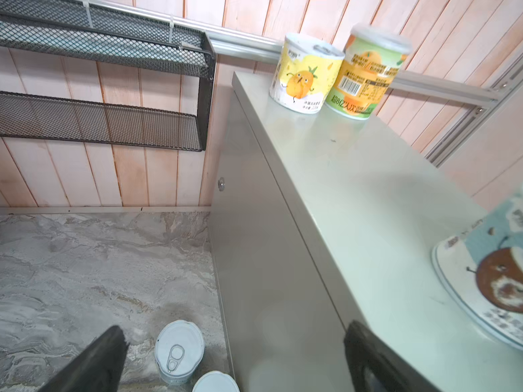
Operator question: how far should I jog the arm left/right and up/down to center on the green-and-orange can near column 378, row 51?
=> Right 0.172m and up 0.123m
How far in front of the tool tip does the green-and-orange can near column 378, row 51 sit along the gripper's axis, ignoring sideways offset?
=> 0.248m
